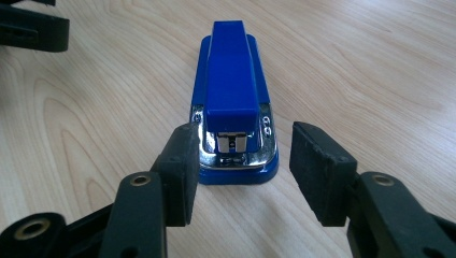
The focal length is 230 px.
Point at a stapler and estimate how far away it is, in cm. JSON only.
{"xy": [230, 111], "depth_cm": 10.0}
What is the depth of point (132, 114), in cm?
17.4
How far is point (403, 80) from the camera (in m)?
0.188
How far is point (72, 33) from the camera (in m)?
0.232
